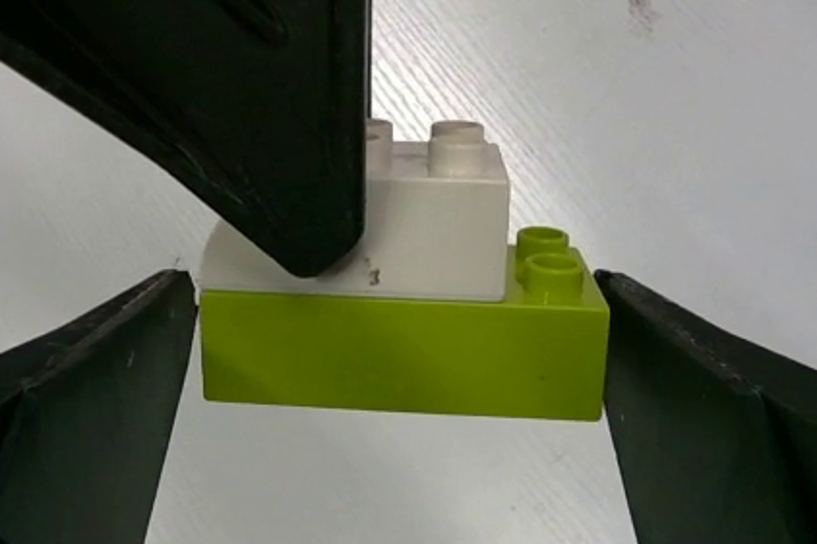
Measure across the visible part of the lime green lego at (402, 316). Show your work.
Physical size: about 6.2 cm
Endpoints: (202, 307), (606, 327)
Size in pixels = sqrt((606 - 202)^2 + (327 - 307)^2) = 404 px
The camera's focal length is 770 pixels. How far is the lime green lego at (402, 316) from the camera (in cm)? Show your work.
Depth = focal length * physical size / size in pixels = 770 * 6.2 / 404 = 11.8 cm
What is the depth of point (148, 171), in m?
0.33
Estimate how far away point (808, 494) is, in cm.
7.0
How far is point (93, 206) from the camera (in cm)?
33.0
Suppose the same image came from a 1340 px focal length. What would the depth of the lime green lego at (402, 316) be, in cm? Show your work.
Depth = focal length * physical size / size in pixels = 1340 * 6.2 / 404 = 20.6 cm
